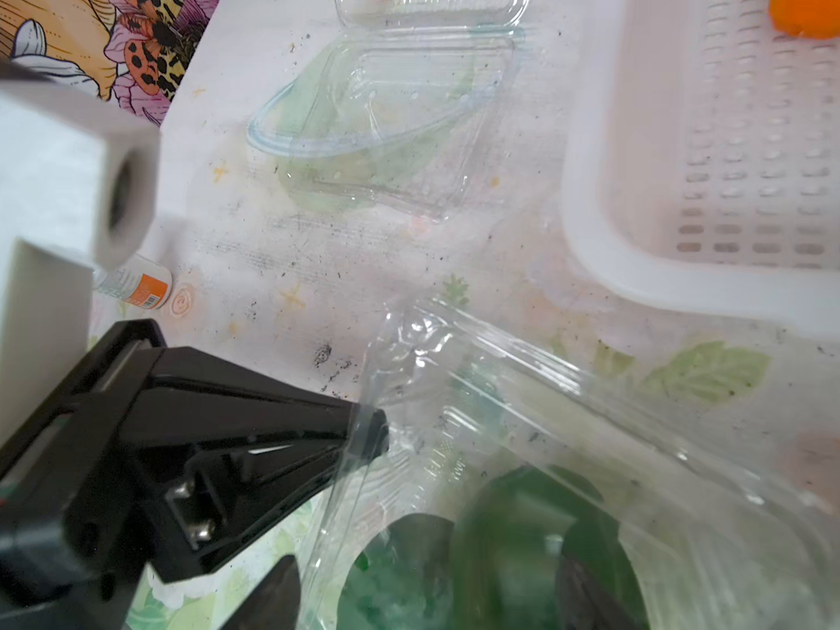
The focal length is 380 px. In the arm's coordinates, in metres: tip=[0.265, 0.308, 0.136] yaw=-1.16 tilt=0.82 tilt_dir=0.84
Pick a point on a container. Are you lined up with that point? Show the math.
Container: at (775, 156)
Going straight down, the gripper lands at: (519, 512)
Error right in the picture ≈ 0.138 m
Error up in the picture ≈ 0.168 m
Picture right, in the arm's axes = (cos(yaw), sin(yaw)) = (cos(-1.16), sin(-1.16)) = (0.399, -0.917)
Picture up, in the arm's axes = (-sin(yaw), cos(yaw)) = (0.917, 0.399)
Move = error right × picture right + error up × picture up = 0.138 × (0.399, -0.917) + 0.168 × (0.917, 0.399) = (0.209, -0.060) m
Goal = tip + move = (0.265, 0.308) + (0.209, -0.060) = (0.474, 0.248) m
Length of the move = √(0.209² + (-0.060)²) = 0.217 m
Lined up (within 0.02 m)? 0.217 ≥ 0.02, so no
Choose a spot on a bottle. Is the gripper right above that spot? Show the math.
Bottle: at (139, 283)
Going straight down, the gripper lands at: (519, 512)
Error right in the picture ≈ -0.323 m
Error up in the picture ≈ 0.166 m
Picture right, in the arm's axes = (cos(yaw), sin(yaw)) = (cos(-1.16), sin(-1.16)) = (0.399, -0.917)
Picture up, in the arm's axes = (-sin(yaw), cos(yaw)) = (0.917, 0.399)
Move = error right × picture right + error up × picture up = -0.323 × (0.399, -0.917) + 0.166 × (0.917, 0.399) = (0.023, 0.362) m
Goal = tip + move = (0.265, 0.308) + (0.023, 0.362) = (0.288, 0.670) m
Length of the move = √(0.023² + 0.362²) = 0.363 m
Lined up (within 0.02 m)? 0.363 ≥ 0.02, so no
